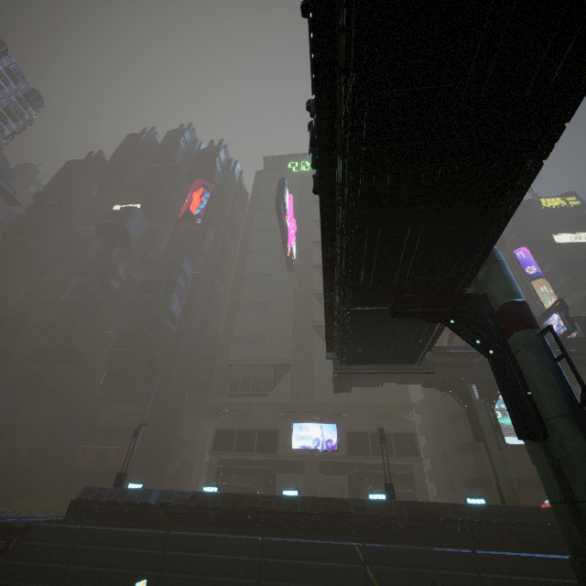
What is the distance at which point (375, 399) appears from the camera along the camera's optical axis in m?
36.3

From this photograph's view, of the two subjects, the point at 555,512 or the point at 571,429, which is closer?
the point at 571,429

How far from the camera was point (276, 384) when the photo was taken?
1549 inches

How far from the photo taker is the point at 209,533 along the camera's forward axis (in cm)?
1841

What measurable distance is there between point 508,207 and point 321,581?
67.6ft

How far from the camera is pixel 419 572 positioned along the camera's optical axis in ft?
52.6

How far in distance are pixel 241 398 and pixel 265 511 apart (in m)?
19.8

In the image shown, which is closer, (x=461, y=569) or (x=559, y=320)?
(x=461, y=569)

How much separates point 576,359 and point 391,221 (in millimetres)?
24721

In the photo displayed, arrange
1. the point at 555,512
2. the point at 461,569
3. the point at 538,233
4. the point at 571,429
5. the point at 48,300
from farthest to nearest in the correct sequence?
the point at 48,300 → the point at 538,233 → the point at 461,569 → the point at 555,512 → the point at 571,429

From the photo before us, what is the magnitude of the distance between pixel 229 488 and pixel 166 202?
2308 inches

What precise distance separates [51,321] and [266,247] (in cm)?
3579

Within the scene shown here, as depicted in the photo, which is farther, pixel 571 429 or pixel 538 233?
pixel 538 233

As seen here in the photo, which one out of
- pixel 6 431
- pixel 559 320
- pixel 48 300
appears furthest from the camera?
pixel 48 300

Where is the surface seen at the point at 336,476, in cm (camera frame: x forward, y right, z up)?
(3188, 473, -1997)

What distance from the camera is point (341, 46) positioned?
18.7 feet

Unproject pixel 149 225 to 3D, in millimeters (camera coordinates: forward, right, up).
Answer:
(60875, -29772, 13982)

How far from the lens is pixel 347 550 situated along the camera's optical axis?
55.5 feet

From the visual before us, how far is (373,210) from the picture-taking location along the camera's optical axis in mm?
8227

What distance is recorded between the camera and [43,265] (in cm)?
5859

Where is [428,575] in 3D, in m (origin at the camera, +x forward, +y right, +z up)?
(15.95, 7.35, -15.37)

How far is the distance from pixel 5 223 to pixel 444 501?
88.3 meters

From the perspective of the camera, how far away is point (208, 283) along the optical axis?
5322cm
